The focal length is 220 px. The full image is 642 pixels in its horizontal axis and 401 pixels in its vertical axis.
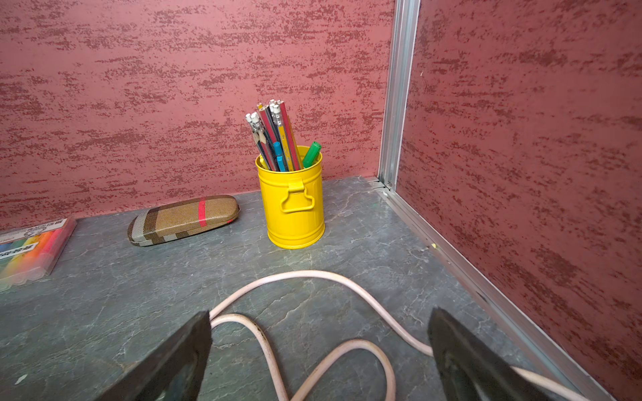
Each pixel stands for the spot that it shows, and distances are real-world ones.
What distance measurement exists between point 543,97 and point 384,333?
28.3 centimetres

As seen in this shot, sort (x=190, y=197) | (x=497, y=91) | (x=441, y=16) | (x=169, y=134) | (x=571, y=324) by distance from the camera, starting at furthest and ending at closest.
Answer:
(x=190, y=197) → (x=169, y=134) → (x=441, y=16) → (x=497, y=91) → (x=571, y=324)

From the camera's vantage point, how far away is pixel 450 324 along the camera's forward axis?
82 millimetres

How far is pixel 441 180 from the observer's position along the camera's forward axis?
39.7cm

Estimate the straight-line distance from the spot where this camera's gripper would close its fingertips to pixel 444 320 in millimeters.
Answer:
50

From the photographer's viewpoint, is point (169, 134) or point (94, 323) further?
point (169, 134)

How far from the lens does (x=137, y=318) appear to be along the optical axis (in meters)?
0.247

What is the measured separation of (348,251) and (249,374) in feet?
0.583

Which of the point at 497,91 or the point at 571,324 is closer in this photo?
the point at 571,324

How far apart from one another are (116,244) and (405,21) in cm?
60.6

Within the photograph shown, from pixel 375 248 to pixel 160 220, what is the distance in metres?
0.325

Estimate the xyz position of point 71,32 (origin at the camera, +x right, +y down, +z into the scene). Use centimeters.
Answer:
(-35.8, -22.3, 32.7)

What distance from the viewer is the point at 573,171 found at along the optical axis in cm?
22.0

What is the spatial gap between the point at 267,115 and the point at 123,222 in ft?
1.173

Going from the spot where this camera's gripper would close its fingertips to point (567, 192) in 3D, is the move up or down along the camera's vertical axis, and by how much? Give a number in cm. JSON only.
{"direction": "up", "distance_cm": 5.4}

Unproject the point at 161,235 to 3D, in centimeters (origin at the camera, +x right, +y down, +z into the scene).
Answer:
(-23.3, 5.4, 33.7)

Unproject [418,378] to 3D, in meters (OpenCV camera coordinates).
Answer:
(0.086, 0.144, 0.191)

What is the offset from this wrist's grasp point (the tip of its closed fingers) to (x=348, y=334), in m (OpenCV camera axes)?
(0.031, 0.078, 0.129)

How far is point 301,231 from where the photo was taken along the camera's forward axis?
1.040 ft

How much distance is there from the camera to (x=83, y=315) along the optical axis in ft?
0.830

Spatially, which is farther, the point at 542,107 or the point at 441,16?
the point at 441,16

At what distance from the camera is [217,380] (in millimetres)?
196

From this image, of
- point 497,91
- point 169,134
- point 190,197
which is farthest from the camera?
point 190,197

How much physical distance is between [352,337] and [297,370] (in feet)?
0.192

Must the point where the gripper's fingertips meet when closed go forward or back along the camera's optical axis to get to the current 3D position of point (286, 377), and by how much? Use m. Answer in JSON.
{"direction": "forward", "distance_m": 0.100}

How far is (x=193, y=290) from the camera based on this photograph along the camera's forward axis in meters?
0.276

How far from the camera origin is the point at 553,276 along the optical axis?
0.248 metres
